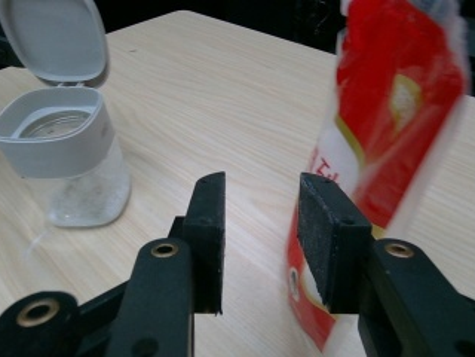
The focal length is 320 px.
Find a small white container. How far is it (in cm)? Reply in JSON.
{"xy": [69, 146], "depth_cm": 22.7}
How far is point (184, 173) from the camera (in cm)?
34.6
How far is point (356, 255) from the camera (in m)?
0.075
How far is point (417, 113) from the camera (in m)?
0.120
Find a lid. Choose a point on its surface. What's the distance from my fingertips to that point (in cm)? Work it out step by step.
Where the fingertips would meet: at (260, 197), depth ≈ 11.2 cm
Lid: at (54, 29), depth ≈ 25.8 cm
Forward = object depth - fingertip depth = 25.8 - 11.2 = 14.6 cm
Right of the fingertips ≈ -15.5 cm
Down from the fingertips ≈ -12.7 cm
Straight-line distance = sqrt(forward^2 + right^2 + down^2) = sqrt(14.6^2 + (-15.5)^2 + (-12.7)^2) = 24.8 cm
